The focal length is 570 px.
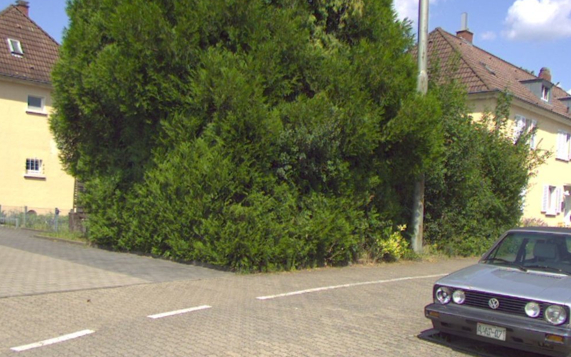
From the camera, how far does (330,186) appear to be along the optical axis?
13.1 meters

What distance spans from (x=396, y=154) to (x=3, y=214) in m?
17.1

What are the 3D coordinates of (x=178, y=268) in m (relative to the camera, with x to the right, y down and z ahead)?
(-2.17, 1.73, 11.37)

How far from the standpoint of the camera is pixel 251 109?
1146cm

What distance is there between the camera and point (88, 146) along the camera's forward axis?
1435cm

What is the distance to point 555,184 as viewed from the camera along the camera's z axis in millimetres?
32091

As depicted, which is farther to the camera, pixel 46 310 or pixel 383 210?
pixel 383 210

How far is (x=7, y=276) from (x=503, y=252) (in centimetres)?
759

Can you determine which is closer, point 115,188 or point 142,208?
point 142,208

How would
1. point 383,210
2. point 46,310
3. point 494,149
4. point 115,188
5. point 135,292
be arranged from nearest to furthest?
1. point 46,310
2. point 135,292
3. point 115,188
4. point 383,210
5. point 494,149

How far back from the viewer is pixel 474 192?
19.2 meters

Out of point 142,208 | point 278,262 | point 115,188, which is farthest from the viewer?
point 115,188

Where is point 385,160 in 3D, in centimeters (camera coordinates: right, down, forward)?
(234, -40, 1434)

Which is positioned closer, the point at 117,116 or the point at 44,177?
the point at 117,116

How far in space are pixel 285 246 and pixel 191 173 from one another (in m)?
2.43

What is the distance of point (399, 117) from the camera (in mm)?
13434

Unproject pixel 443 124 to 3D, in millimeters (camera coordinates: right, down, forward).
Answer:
(4139, -1358, 16294)

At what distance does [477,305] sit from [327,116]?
645cm

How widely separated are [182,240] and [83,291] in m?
4.14

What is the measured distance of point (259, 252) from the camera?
1142 cm

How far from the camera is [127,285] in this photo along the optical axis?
8.99 metres

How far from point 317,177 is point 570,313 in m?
7.49

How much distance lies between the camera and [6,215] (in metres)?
24.4
